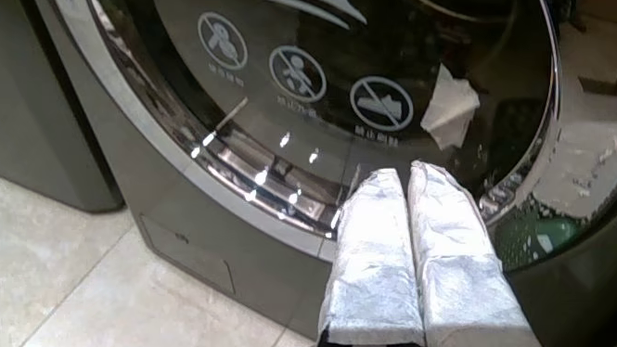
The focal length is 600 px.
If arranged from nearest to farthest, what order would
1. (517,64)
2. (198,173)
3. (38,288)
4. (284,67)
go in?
(517,64), (284,67), (198,173), (38,288)

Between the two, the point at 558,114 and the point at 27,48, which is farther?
the point at 27,48

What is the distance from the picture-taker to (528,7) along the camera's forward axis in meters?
0.340

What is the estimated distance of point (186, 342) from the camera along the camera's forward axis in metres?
0.967

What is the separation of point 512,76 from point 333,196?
0.914 ft

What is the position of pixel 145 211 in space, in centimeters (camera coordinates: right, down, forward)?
(-24.6, 5.7, 92.2)

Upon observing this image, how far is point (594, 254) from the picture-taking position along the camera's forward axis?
472 millimetres

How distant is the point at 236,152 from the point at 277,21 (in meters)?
0.219

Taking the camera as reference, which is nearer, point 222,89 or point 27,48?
point 222,89

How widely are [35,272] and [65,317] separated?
0.110 meters

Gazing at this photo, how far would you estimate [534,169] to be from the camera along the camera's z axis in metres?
0.429

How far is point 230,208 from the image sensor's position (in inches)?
28.57

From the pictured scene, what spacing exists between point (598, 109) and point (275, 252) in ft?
1.607

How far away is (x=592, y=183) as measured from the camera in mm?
406

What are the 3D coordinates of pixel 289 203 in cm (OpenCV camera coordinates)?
(-2.2, 3.4, 66.9)

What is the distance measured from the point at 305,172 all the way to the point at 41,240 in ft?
2.218

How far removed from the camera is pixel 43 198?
1.148m

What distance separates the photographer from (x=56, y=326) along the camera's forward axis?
988 mm

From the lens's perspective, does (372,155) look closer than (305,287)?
Yes

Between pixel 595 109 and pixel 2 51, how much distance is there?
0.728 meters

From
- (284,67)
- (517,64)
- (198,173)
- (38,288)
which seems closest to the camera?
(517,64)

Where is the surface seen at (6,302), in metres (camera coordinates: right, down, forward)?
(-0.500, 0.216, 1.016)

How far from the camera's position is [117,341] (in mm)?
970
